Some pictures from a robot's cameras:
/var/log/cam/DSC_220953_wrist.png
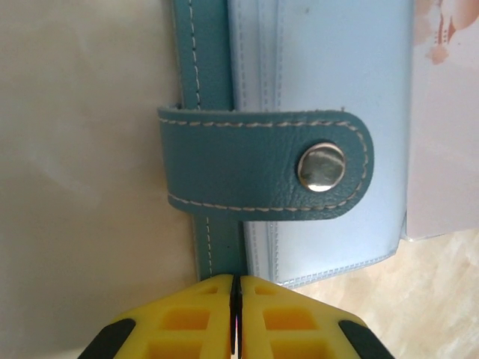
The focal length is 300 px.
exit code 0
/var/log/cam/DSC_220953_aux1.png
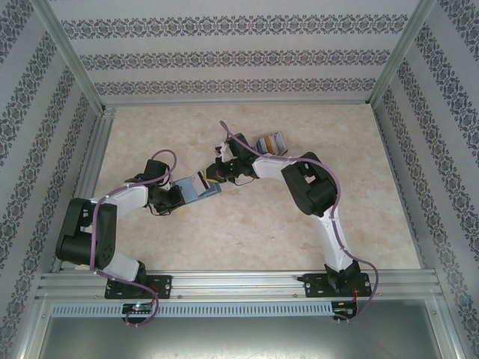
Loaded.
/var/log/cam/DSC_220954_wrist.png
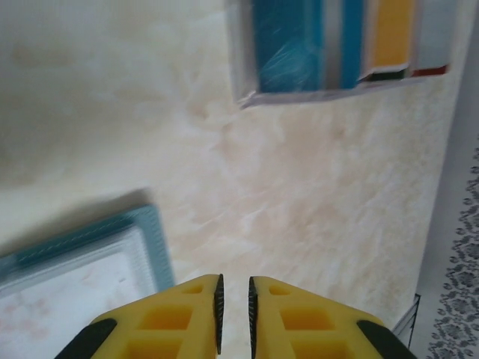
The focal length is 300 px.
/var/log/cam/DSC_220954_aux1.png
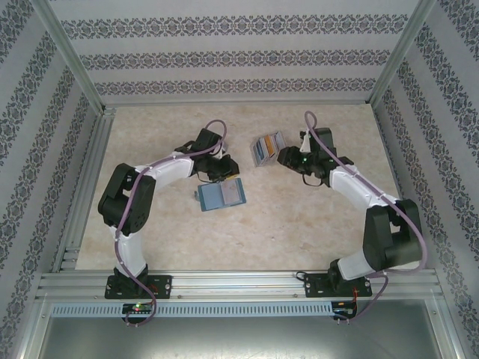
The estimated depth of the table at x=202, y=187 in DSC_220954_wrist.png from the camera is 16.9 cm.
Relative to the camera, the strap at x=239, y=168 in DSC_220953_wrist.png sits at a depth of 5.9 cm.
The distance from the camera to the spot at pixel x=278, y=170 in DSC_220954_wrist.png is 21.3 cm.
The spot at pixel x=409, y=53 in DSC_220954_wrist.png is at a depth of 16.3 cm.
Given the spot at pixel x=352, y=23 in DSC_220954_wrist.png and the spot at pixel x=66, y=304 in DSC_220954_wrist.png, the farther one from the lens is the spot at pixel x=352, y=23 in DSC_220954_wrist.png.
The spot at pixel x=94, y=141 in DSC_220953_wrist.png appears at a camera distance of 6.9 cm.
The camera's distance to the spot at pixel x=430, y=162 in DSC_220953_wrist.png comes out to 10.4 cm.
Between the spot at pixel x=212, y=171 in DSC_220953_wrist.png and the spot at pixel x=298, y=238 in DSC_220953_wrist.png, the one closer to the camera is the spot at pixel x=212, y=171 in DSC_220953_wrist.png.
